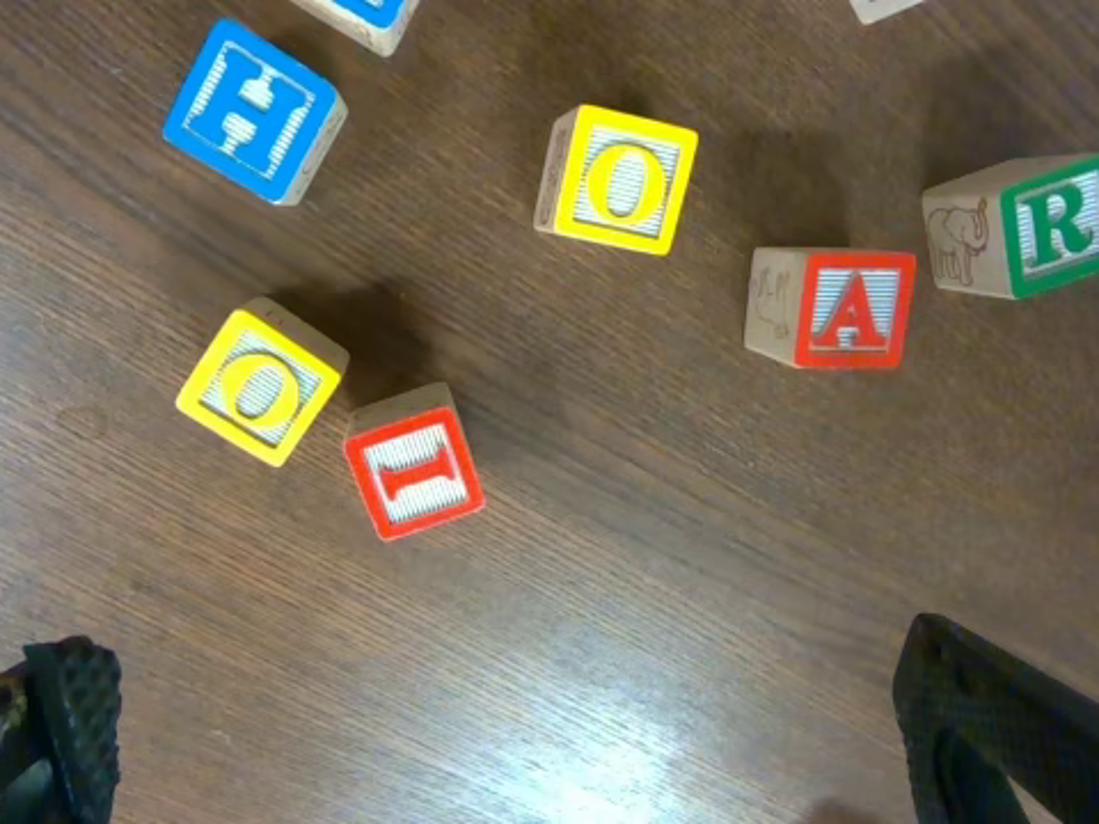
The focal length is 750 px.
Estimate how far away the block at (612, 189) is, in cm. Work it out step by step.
True size ≈ 3.0 cm
Edge pixels: (600, 242), (630, 115)
Apparent size = sqrt((630 - 600)^2 + (242 - 115)^2) = 130 px
Depth = focal length * true size / apparent size = 750 * 3.0 / 130 = 17.3 cm
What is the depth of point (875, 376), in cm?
22.9
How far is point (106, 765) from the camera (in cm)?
9.1
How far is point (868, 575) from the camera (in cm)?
24.7
